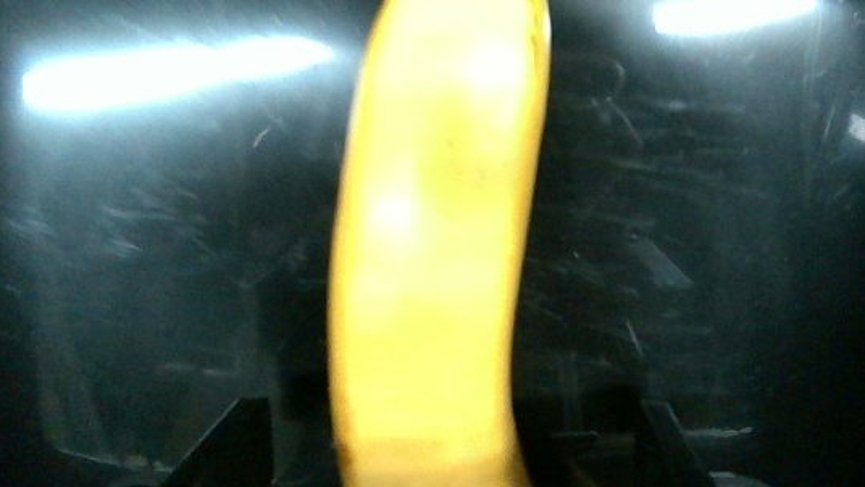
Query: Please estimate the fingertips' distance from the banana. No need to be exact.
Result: Roughly 3 in.
